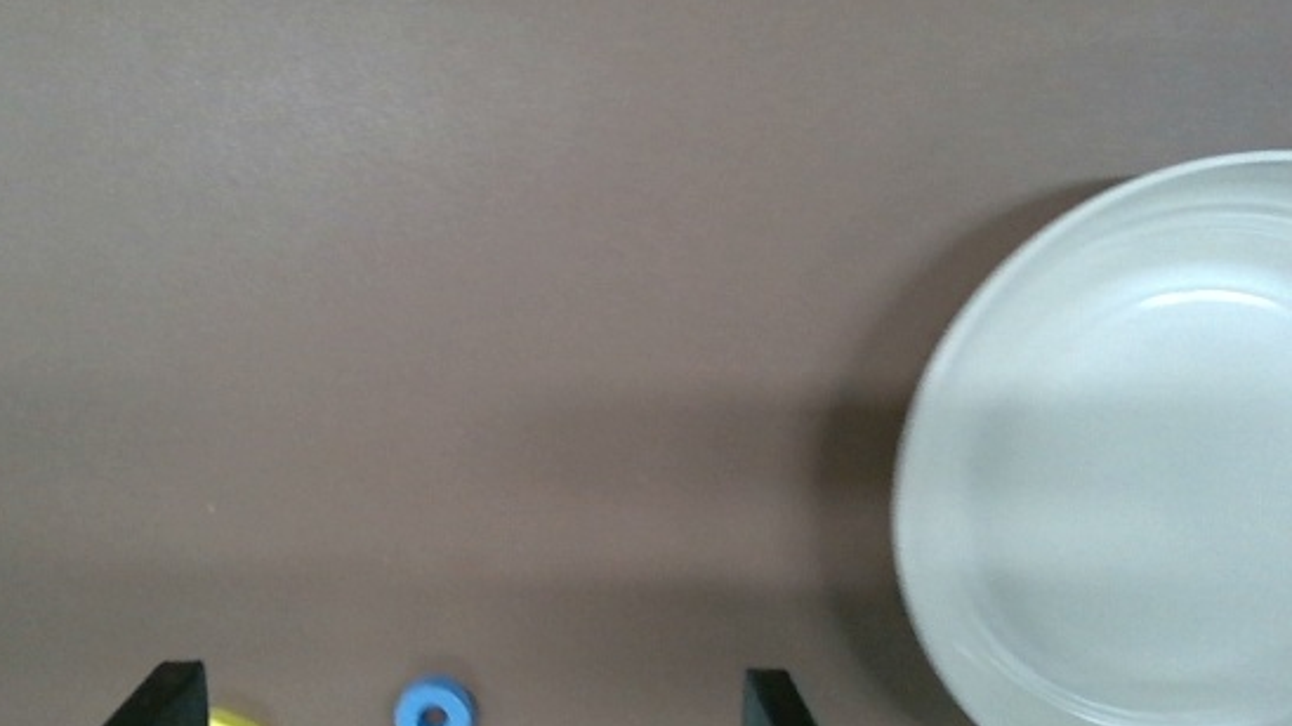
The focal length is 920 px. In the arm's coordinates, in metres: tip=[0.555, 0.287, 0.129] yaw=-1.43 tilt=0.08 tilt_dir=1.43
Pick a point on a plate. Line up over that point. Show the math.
Plate: at (1095, 477)
Spot straight below the gripper: (537, 500)
Gap right in the picture ≈ 0.174 m
Gap up in the picture ≈ 0.010 m
Picture right, in the arm's axes = (cos(yaw), sin(yaw)) = (cos(-1.43), sin(-1.43)) = (0.140, -0.990)
Picture up, in the arm's axes = (-sin(yaw), cos(yaw)) = (0.990, 0.140)
Move = gap right · picture right + gap up · picture up = 0.174 · (0.140, -0.990) + 0.010 · (0.990, 0.140) = (0.034, -0.171) m
Goal = tip + move = (0.555, 0.287) + (0.034, -0.171) = (0.589, 0.116) m
Length of the move = √(0.034² + (-0.171)²) = 0.174 m
Lined up before moving (within 0.02 m)? 0.174 ≥ 0.02, so no
